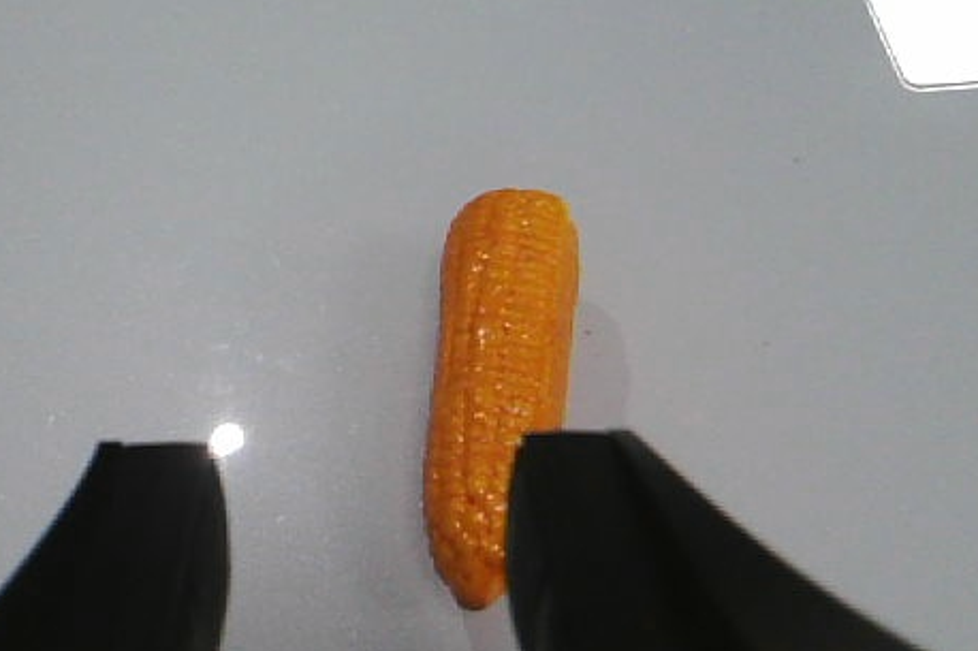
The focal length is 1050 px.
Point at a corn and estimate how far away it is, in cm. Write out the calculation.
Position in the image: (498, 385)
Edge pixels: (481, 608), (517, 189)
Span in pixels = √((517 − 481)² + (608 − 189)²) = 421 px
Real span ≈ 13.2 cm
Distance from the camera = focal length × real span / span in pixels = 1050 × 13.2 / 421 = 32.9 cm
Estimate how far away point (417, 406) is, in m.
0.35
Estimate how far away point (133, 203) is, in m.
0.43
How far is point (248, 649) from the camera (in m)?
0.30
